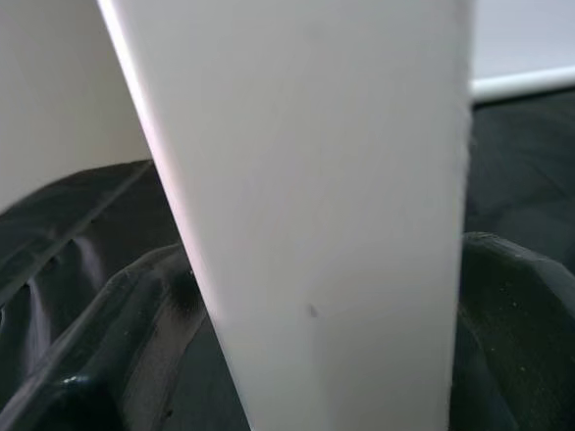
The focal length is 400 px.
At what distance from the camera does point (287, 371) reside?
0.075 meters

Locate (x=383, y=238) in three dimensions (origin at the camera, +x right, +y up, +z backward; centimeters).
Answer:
(1.5, -0.4, -6.3)

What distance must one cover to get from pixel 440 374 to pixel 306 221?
42mm

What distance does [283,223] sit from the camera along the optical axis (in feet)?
0.206

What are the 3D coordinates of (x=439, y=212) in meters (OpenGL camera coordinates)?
(0.024, 0.001, -0.062)

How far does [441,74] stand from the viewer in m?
0.055

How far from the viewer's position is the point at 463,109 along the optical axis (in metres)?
0.056

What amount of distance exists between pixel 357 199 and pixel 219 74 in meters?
0.027

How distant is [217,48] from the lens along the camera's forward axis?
0.181 ft

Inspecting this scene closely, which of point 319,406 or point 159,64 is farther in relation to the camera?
point 319,406

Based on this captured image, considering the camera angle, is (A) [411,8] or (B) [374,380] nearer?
(A) [411,8]

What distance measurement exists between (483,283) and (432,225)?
0.083ft

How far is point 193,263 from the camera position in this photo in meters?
0.067

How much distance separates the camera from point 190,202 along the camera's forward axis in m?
0.062

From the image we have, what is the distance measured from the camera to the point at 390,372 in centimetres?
7.4

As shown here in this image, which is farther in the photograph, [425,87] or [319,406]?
[319,406]

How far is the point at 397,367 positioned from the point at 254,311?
2.9 cm

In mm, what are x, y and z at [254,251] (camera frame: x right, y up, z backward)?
(-5, -6, -65)

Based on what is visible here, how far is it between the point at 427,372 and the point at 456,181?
1.50 inches

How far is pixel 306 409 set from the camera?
0.079 metres
